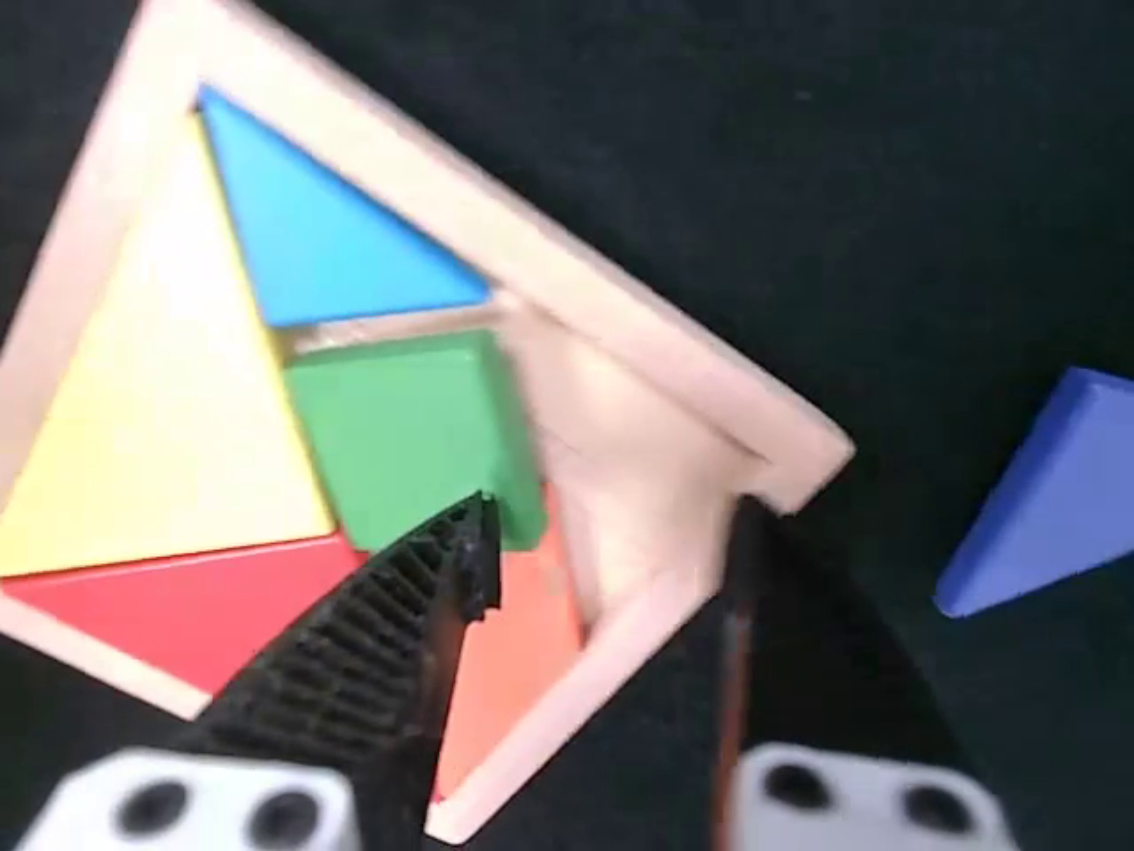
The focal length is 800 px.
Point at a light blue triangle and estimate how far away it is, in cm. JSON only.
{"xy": [326, 233], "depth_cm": 12.2}
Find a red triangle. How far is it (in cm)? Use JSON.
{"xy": [194, 603], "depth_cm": 15.6}
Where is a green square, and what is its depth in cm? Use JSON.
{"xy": [417, 437], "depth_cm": 13.4}
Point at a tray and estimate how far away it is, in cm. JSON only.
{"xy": [709, 383], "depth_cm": 13.4}
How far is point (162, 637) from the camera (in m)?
0.160
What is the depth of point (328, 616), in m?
0.100
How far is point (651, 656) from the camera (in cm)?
16.3
